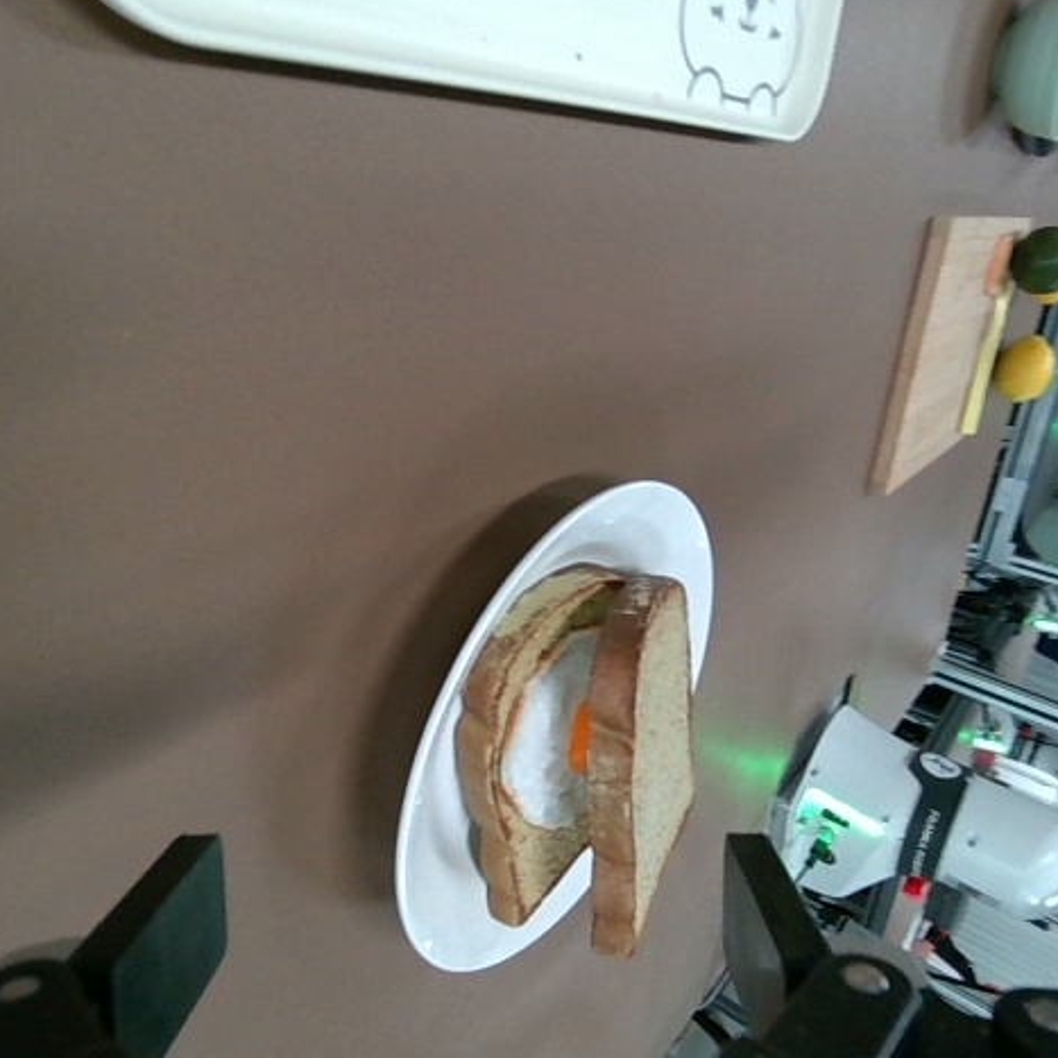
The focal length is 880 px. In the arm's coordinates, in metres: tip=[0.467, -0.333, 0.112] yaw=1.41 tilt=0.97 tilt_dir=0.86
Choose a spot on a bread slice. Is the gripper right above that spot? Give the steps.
Bread slice: pixel (642, 762)
Spot straight below the gripper: (144, 628)
Offset right in the image ≈ 0.145 m
Offset up in the image ≈ -0.122 m
Image right, in the arm's axes = (cos(yaw), sin(yaw)) = (cos(1.41), sin(1.41)) = (0.160, 0.987)
Image up, in the arm's axes = (-sin(yaw), cos(yaw)) = (-0.987, 0.160)
Move = offset right * image right + offset up * image up = 0.145 * (0.160, 0.987) + (-0.122) * (-0.987, 0.160) = (0.144, 0.124) m
Goal = tip + move = (0.467, -0.333) + (0.144, 0.124) = (0.611, -0.209) m
Length of the move = sqrt(0.144^2 + 0.124^2) = 0.190 m
Lined up (within 0.02 m)? 0.190 >= 0.02, so no
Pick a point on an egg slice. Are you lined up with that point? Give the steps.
Egg slice: pixel (551, 796)
Spot straight below the gripper: (144, 628)
Offset right in the image ≈ 0.126 m
Offset up in the image ≈ -0.146 m
Image right, in the arm's axes = (cos(yaw), sin(yaw)) = (cos(1.41), sin(1.41)) = (0.160, 0.987)
Image up, in the arm's axes = (-sin(yaw), cos(yaw)) = (-0.987, 0.160)
Move = offset right * image right + offset up * image up = 0.126 * (0.160, 0.987) + (-0.146) * (-0.987, 0.160) = (0.164, 0.101) m
Goal = tip + move = (0.467, -0.333) + (0.164, 0.101) = (0.631, -0.232) m
Length of the move = sqrt(0.164^2 + 0.101^2) = 0.193 m
Lined up (within 0.02 m)? 0.193 >= 0.02, so no
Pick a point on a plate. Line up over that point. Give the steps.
Plate: pixel (642, 526)
Spot straight below the gripper: (144, 628)
Offset right in the image ≈ 0.209 m
Offset up in the image ≈ -0.059 m (measured in the arm's xy plane; from this camera angle, the point appears above the landing spot)
Image right, in the arm's axes = (cos(yaw), sin(yaw)) = (cos(1.41), sin(1.41)) = (0.160, 0.987)
Image up, in the arm's axes = (-sin(yaw), cos(yaw)) = (-0.987, 0.160)
Move = offset right * image right + offset up * image up = 0.209 * (0.160, 0.987) + (-0.059) * (-0.987, 0.160) = (0.092, 0.197) m
Goal = tip + move = (0.467, -0.333) + (0.092, 0.197) = (0.559, -0.136) m
Length of the move = sqrt(0.092^2 + 0.197^2) = 0.217 m
Lined up before the move (within 0.02 m)? 0.217 >= 0.02, so no
